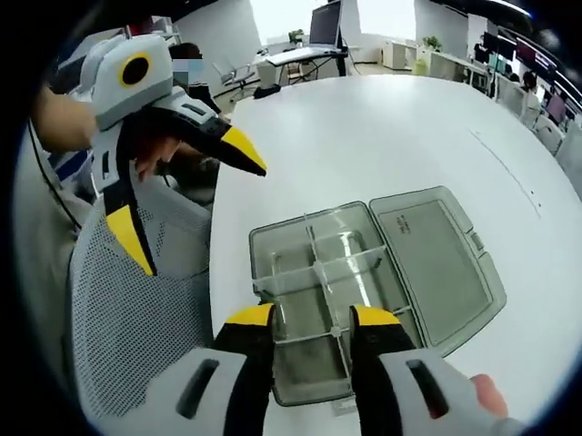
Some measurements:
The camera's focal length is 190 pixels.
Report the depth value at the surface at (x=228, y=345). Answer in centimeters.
6.7 centimeters
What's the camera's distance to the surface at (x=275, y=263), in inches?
8.2 inches
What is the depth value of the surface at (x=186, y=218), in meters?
0.238 meters
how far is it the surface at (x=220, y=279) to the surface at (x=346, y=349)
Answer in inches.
6.3 inches
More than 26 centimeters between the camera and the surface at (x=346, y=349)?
no
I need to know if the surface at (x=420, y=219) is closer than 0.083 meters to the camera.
no
